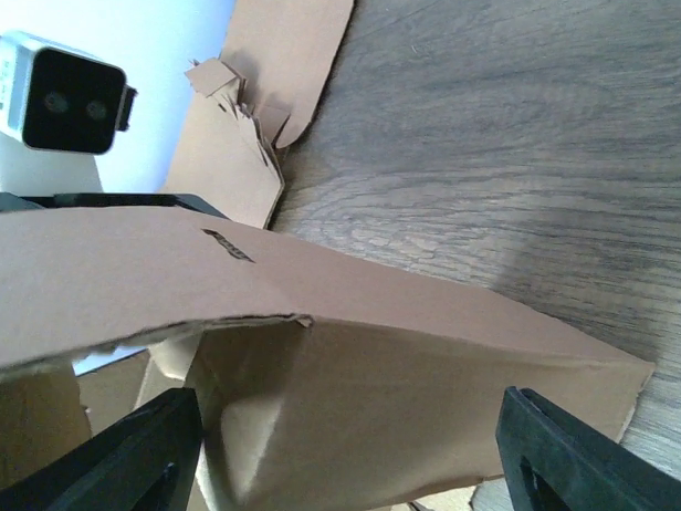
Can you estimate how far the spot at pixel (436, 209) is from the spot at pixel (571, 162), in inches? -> 3.6 in
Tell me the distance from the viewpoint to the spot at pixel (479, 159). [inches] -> 10.9 in
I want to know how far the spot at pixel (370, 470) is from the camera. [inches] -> 4.0 in
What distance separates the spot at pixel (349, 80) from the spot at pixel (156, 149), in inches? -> 17.4 in
